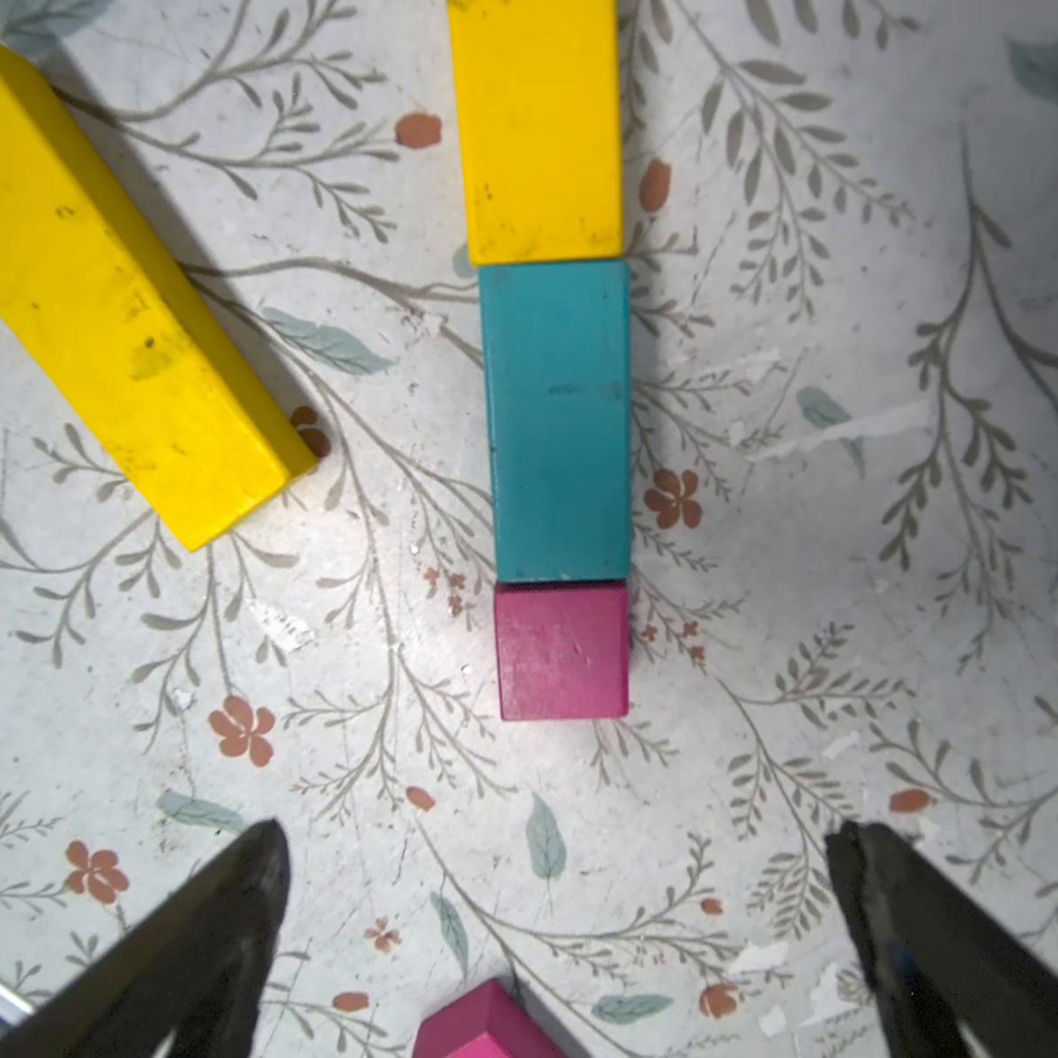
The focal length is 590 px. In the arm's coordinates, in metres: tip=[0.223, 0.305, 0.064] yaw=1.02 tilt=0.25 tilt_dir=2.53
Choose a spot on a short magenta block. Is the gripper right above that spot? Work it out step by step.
Short magenta block: at (562, 626)
Spot straight below the gripper: (581, 717)
Offset right in the image: about -0.004 m
Offset up in the image: about 0.021 m
Image right, in the arm's axes = (cos(yaw), sin(yaw)) = (cos(1.02), sin(1.02)) = (0.523, 0.852)
Image up, in the arm's axes = (-sin(yaw), cos(yaw)) = (-0.852, 0.523)
Move = offset right * image right + offset up * image up = -0.004 * (0.523, 0.852) + 0.021 * (-0.852, 0.523) = (-0.020, 0.008) m
Goal = tip + move = (0.223, 0.305) + (-0.020, 0.008) = (0.203, 0.313) m
Distance to move = sqrt((-0.020)^2 + 0.008^2) = 0.022 m
Lined up (within 0.02 m)? 0.022 >= 0.02, so no
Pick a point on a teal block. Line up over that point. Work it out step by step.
Teal block: at (557, 310)
Spot straight below the gripper: (581, 717)
Offset right in the image: about -0.005 m
Offset up in the image: about 0.083 m
Image right, in the arm's axes = (cos(yaw), sin(yaw)) = (cos(1.02), sin(1.02)) = (0.523, 0.852)
Image up, in the arm's axes = (-sin(yaw), cos(yaw)) = (-0.852, 0.523)
Move = offset right * image right + offset up * image up = -0.005 * (0.523, 0.852) + 0.083 * (-0.852, 0.523) = (-0.073, 0.039) m
Goal = tip + move = (0.223, 0.305) + (-0.073, 0.039) = (0.150, 0.344) m
Distance to move = sqrt((-0.073)^2 + 0.039^2) = 0.083 m
Already lined up (within 0.02 m)? 0.083 >= 0.02, so no
